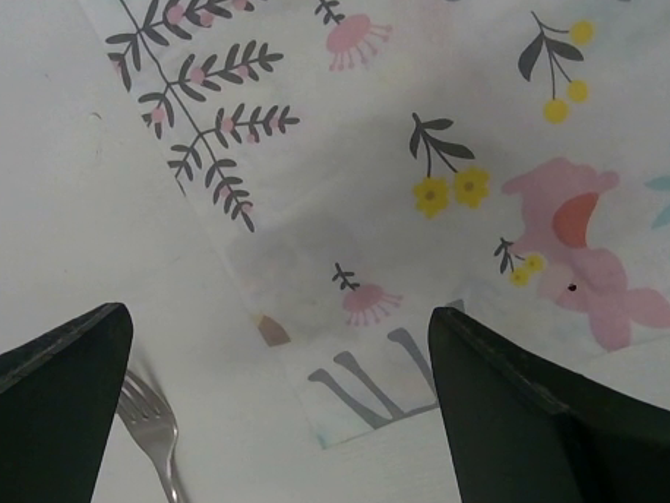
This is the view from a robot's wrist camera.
the fork distance from viewpoint - 27.1 cm
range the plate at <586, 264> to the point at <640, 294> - not in this picture
depth to the point at <619, 287> - 21.0 cm
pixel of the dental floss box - dental floss box not found
mat visible - yes
